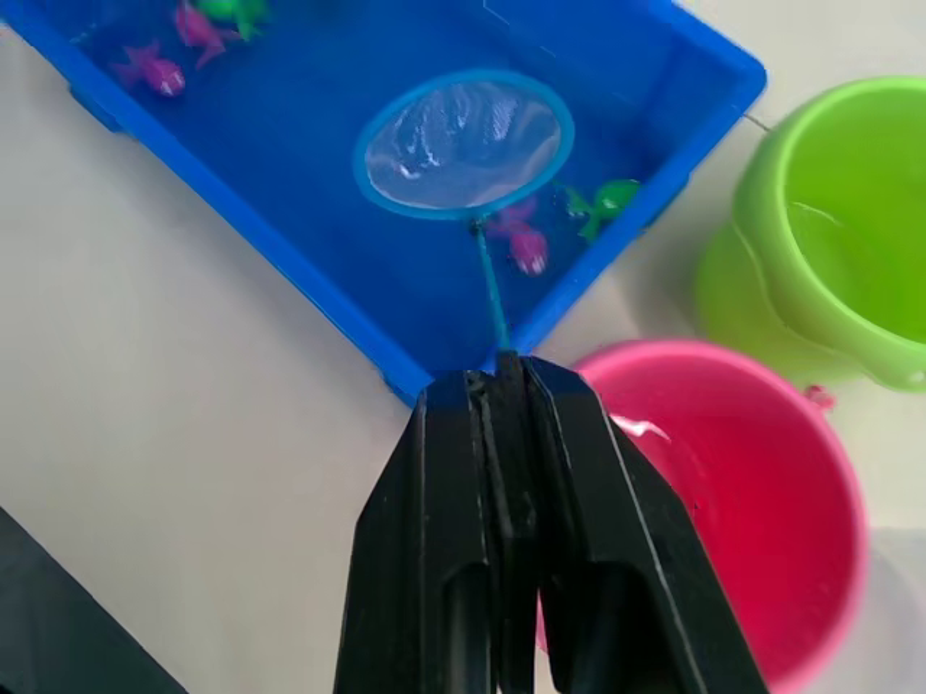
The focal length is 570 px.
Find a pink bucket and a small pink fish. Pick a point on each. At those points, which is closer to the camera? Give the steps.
Pink bucket: pixel (812, 550), depth: about 18.9 cm
Small pink fish: pixel (162, 73), depth: about 28.9 cm
Depths: 18.9 < 28.9
Answer: pink bucket
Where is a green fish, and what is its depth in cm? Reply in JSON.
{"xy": [615, 188], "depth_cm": 26.6}
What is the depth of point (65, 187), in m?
0.299
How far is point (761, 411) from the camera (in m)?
0.203
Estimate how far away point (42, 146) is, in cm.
30.5
